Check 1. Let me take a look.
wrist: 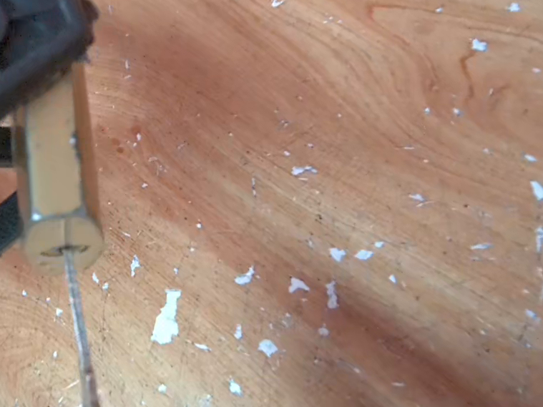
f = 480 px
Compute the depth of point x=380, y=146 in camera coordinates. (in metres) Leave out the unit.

0.201

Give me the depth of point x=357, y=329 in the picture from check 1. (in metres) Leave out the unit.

0.179

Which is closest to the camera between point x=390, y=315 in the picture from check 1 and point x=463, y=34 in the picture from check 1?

point x=390, y=315 in the picture from check 1

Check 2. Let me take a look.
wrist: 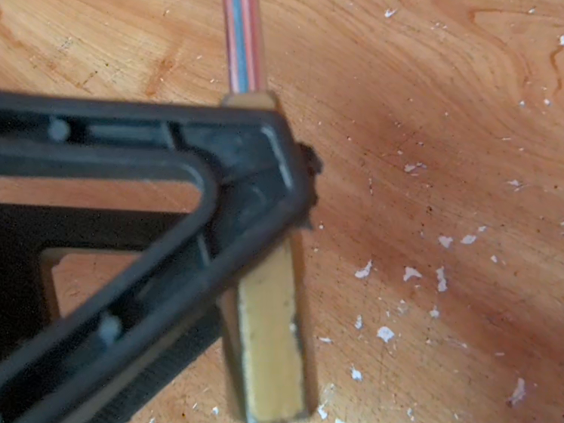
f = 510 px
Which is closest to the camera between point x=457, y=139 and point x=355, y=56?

point x=457, y=139

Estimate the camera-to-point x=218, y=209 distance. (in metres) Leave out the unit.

0.069

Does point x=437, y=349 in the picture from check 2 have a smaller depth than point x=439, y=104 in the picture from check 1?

Yes.

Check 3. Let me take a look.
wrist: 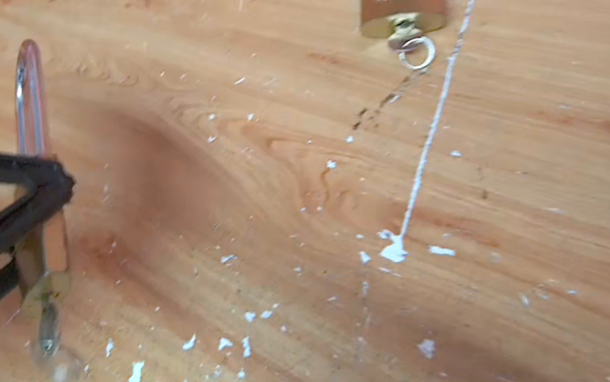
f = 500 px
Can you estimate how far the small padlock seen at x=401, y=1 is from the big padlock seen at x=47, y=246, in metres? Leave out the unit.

0.250

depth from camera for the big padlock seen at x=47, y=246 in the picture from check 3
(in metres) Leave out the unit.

0.163

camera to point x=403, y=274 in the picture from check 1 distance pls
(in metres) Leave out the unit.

0.184

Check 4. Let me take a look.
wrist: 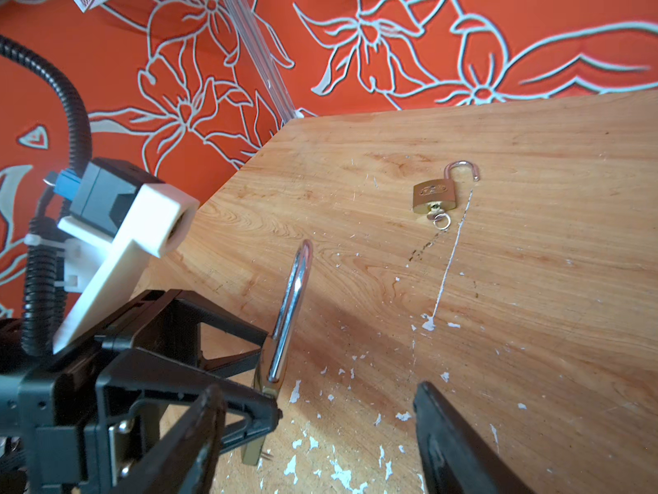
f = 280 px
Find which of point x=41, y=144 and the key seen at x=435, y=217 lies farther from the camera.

point x=41, y=144

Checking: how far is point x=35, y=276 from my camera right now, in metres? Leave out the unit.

0.125

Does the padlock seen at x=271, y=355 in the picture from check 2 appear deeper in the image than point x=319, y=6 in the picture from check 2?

No.

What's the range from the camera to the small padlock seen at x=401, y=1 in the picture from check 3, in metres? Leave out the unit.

0.319

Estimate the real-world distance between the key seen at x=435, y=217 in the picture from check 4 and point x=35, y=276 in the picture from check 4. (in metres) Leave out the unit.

0.335

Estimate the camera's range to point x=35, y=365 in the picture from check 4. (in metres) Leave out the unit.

0.122

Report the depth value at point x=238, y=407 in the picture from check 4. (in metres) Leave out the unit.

0.140

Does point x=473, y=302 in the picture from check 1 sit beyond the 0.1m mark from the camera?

Yes.

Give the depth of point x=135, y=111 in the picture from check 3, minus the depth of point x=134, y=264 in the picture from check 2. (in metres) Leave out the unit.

0.272

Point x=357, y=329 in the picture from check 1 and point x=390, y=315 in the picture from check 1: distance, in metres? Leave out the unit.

0.011

